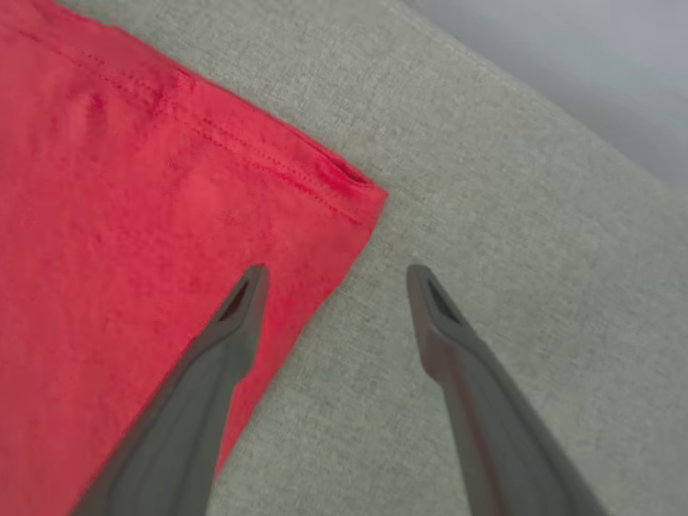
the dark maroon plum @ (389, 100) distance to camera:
no dark maroon plum in this image
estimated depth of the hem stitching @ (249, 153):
13.7 centimeters
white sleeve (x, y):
not found
